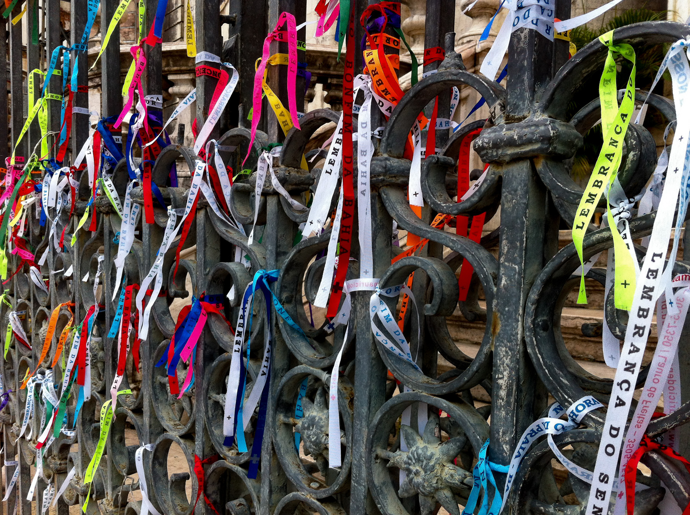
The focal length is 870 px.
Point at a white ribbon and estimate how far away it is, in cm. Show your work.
Location: (365, 188)
Edge pixels: (365, 89), (365, 276)
Apparent size = 276 − 89 = 187 px
True size ≈ 16.6 cm
Distance from the camera = focal length × true size / apparent size = 870 × 16.6 / 187 = 77.2 cm
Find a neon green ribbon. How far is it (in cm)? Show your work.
Location: (610, 169)
Edge pixels: (612, 30), (616, 305)
Apparent size = √((616 − 612)² + (305 − 30)²) = 275 px
True size ≈ 19.5 cm
Distance from the camera = focal length × true size / apparent size = 870 × 19.5 / 275 = 61.7 cm
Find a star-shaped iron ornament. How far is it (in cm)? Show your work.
Location: (316, 429)
Edge pixels: (318, 387), (324, 477)
Apparent size = √((324 − 318)² + (477 − 387)²) = 90 px
True size ≈ 8.7 cm
Distance from the camera = focal length × true size / apparent size = 870 × 8.7 / 90 = 84.1 cm
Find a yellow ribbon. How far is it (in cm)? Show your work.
Location: (275, 99)
Edge pixels: (268, 59), (303, 168)
Apparent size = √((303 − 268)² + (168 − 59)²) = 114 px
True size ≈ 11.6 cm
Distance from the camera = focal length × true size / apparent size = 870 × 11.6 / 114 = 88.5 cm
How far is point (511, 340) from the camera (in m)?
0.667
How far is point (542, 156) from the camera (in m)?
0.653
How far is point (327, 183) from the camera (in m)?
0.791
